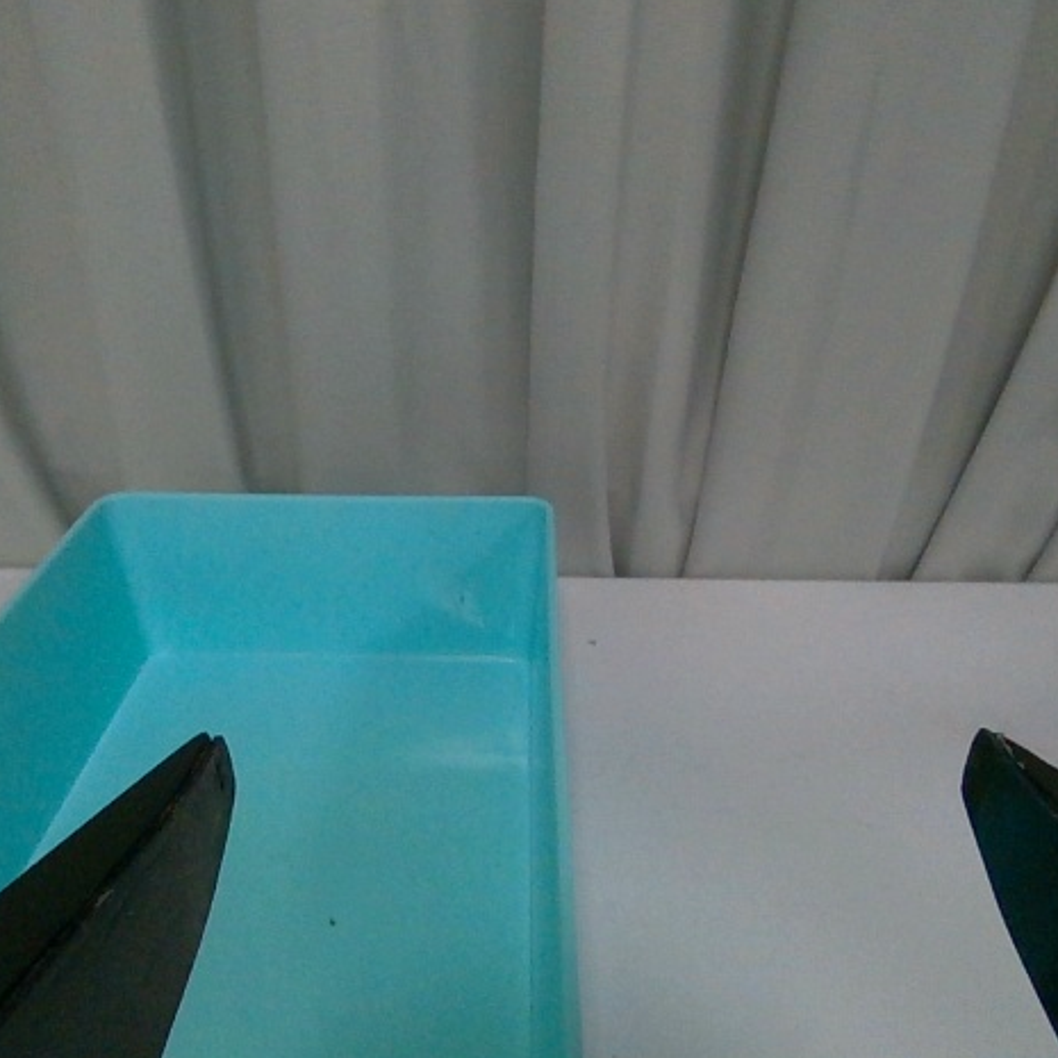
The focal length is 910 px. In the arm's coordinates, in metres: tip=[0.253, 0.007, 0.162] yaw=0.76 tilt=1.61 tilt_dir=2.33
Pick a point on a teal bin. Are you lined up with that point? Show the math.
Teal bin: at (3, 699)
Where the gripper would land if it went straight down: below the image
Error right in the image ≈ -0.224 m
Error up in the image ≈ 0.239 m
Image right, in the arm's axes = (cos(yaw), sin(yaw)) = (cos(0.76), sin(0.76)) = (0.725, 0.689)
Image up, in the arm's axes = (-sin(yaw), cos(yaw)) = (-0.689, 0.725)
Move = error right * image right + error up * image up = -0.224 * (0.725, 0.689) + 0.239 * (-0.689, 0.725) = (-0.327, 0.019) m
Target = tip + move = (0.253, 0.007) + (-0.327, 0.019) = (-0.074, 0.026) m
Distance to move = sqrt((-0.327)^2 + 0.019^2) = 0.328 m
Lined up (within 0.02 m)? 0.328 >= 0.02, so no
